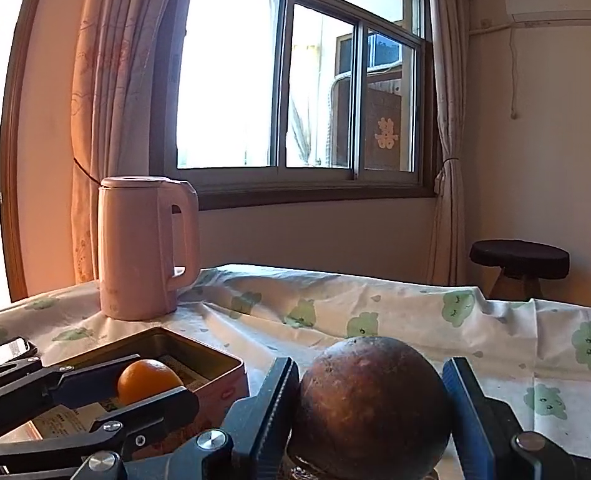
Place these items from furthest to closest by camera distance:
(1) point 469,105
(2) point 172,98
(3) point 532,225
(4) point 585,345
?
(1) point 469,105
(3) point 532,225
(2) point 172,98
(4) point 585,345

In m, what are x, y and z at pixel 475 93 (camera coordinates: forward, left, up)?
(2.378, -1.238, 1.079)

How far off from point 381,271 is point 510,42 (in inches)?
73.09

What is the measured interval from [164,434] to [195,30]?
158.1 cm

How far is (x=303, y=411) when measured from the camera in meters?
0.10

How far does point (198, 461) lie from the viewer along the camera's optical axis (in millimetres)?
70

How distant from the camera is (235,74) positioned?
152.7cm

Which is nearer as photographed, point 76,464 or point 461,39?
point 76,464

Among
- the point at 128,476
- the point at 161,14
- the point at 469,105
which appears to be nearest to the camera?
the point at 128,476

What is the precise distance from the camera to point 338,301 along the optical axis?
1.690 feet

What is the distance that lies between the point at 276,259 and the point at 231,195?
1.153 ft

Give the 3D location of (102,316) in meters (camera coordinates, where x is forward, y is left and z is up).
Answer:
(0.569, 0.324, -0.117)

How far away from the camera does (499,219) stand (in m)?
2.34

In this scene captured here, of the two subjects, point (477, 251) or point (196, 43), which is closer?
point (196, 43)

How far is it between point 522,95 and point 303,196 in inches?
66.81

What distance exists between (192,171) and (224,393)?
1.23 meters

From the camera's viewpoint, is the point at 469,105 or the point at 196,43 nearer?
the point at 196,43

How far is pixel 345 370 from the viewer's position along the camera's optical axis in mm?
96

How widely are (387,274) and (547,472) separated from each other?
7.142ft

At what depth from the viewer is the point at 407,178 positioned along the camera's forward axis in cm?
230.1

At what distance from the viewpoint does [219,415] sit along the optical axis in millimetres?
301

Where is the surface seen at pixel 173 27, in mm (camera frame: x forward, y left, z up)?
(1219, 483, 782)

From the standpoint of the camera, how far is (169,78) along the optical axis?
1260 mm
